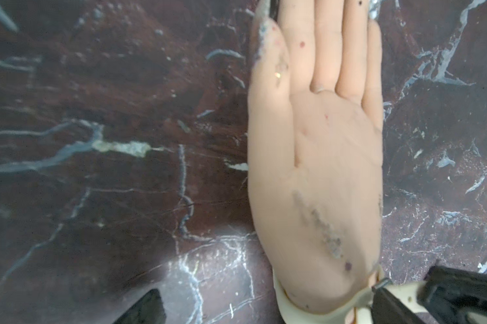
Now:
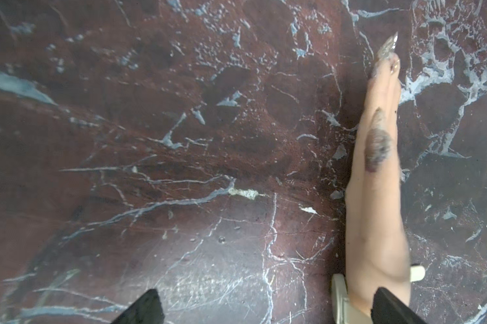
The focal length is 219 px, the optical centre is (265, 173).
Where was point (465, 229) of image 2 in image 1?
[466, 178]
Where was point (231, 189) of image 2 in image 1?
[97, 143]
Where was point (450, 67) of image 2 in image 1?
out of view
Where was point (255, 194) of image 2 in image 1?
[145, 148]
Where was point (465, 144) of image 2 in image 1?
[468, 66]
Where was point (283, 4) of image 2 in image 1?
out of view
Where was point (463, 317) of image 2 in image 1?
hidden
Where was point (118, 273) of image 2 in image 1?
out of view
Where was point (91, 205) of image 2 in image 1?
out of view
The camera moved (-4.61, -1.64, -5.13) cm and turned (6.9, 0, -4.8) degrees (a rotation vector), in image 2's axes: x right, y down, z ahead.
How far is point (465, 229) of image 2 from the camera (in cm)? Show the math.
In image 1: (466, 178)
Lens distortion: small
With the camera's turn undone = (466, 178) rotated by (-6.9, 0, 4.8) degrees = (467, 222)
Disparity in y = 222 - 229 = -7 px, too small to triangulate
Depth ~ 25.4 cm
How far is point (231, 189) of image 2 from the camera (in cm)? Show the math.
In image 1: (97, 143)
Lens distortion: small
With the camera's turn undone = (97, 143) rotated by (-6.9, 0, 4.8) degrees = (101, 156)
Disparity in x = 101 - 231 = -130 px
Pixels from centre = 101 - 265 = -164 px
Depth = (focal length * move right - pixels from centre * move ahead) / disparity = (219 * (-4.61) - (-164) * (-5.13)) / (-130) = (-1009.59 - 841.32) / (-130) = -1850.91 / (-130) = 14.2 cm
